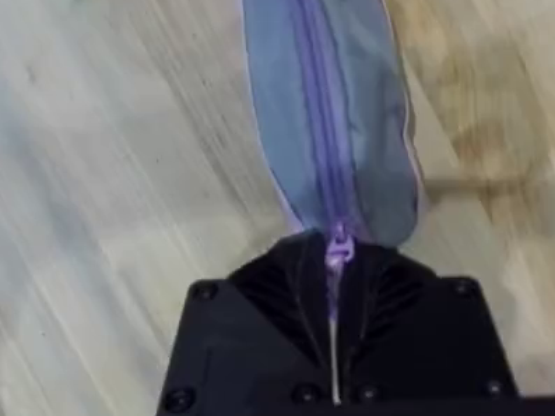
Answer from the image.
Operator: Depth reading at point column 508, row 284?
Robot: 0.299 metres, roughly.
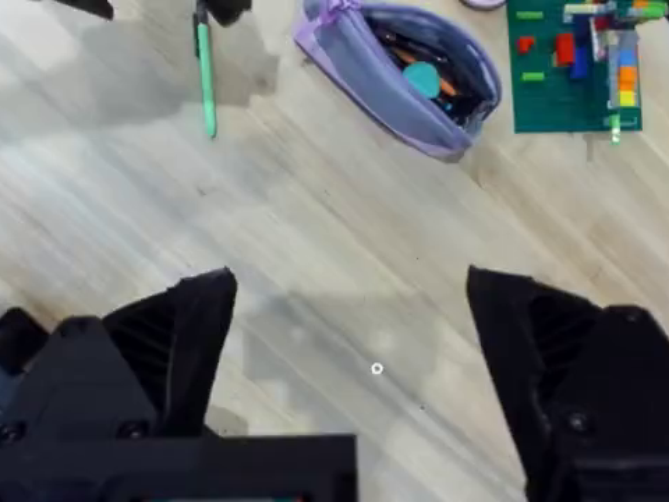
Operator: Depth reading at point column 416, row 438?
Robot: 0.549 metres, roughly.
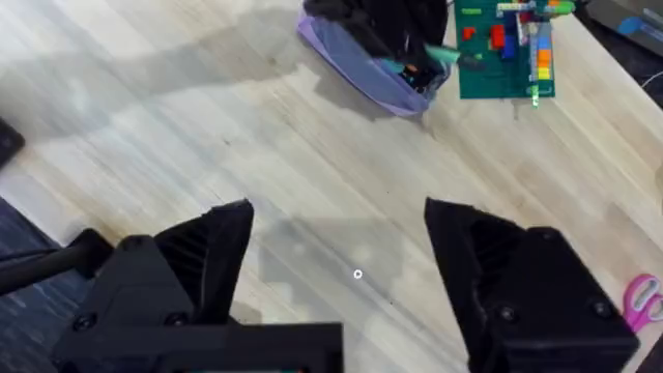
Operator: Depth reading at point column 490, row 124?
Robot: 0.582 metres, roughly.
